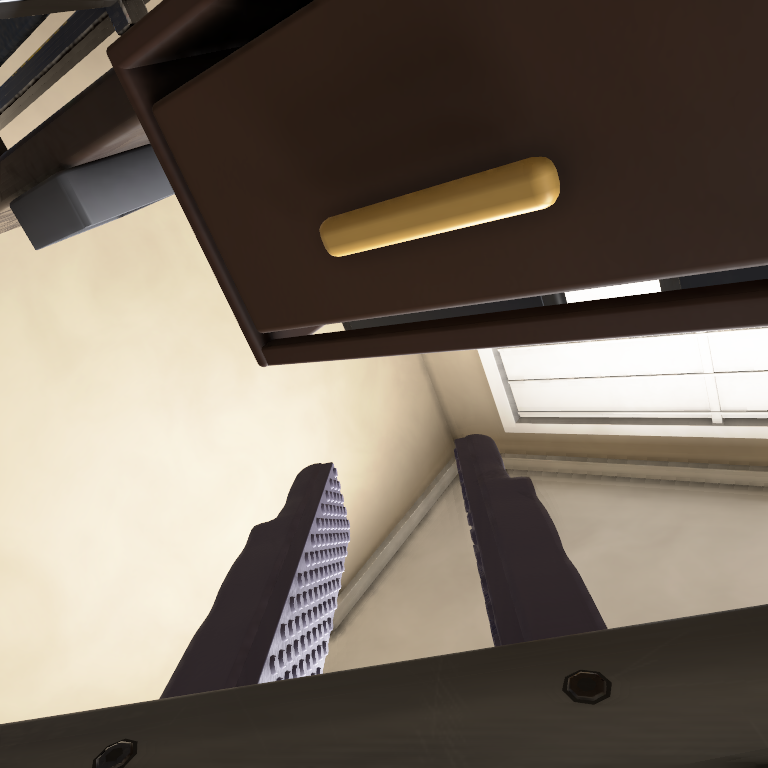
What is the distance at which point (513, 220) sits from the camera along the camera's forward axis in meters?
0.215

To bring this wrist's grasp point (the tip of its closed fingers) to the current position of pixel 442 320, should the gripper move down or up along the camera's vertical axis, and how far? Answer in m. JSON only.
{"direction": "up", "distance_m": 0.058}

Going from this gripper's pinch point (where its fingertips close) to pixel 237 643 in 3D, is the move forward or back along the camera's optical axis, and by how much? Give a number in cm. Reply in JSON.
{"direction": "back", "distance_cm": 8.4}

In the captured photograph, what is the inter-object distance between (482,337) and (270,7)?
0.590ft

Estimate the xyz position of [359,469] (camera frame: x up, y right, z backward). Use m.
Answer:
(-0.411, -0.118, -2.946)

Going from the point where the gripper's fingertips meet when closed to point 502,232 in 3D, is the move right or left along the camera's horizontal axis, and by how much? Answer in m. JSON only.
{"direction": "right", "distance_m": 0.037}

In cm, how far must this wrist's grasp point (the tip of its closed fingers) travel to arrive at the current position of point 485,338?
8.9

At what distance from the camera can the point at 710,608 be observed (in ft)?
7.084

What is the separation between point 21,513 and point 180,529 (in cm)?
54.1

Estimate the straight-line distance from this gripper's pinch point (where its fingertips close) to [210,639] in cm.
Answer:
8.8

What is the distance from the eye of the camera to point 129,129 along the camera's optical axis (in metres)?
0.558

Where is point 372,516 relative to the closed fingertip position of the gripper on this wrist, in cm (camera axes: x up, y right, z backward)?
(-61.8, -6.1, -282.3)

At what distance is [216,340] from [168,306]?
0.229 m

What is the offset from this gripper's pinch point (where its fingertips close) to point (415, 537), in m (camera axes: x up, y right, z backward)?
(-0.752, 0.155, -2.944)

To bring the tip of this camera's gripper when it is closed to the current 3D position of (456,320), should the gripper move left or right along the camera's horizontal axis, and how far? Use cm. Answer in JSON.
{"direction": "right", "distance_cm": 2.5}

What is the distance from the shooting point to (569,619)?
89 millimetres

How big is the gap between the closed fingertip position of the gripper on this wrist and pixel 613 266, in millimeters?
101

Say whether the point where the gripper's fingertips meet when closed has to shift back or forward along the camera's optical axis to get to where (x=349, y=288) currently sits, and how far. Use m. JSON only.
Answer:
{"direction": "forward", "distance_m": 0.093}

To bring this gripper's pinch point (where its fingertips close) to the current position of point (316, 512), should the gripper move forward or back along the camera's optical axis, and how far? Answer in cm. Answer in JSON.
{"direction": "back", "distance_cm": 3.5}

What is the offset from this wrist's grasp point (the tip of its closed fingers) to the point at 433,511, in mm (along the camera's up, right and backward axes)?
(-649, 259, -3087)
